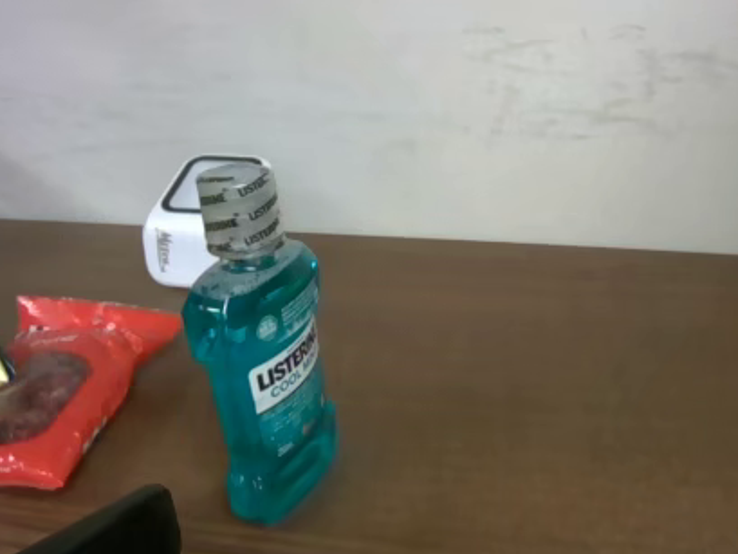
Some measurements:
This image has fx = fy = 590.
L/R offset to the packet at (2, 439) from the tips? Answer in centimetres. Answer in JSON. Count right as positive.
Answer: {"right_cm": -24.2}
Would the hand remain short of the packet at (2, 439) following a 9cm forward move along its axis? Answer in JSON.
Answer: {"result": true}
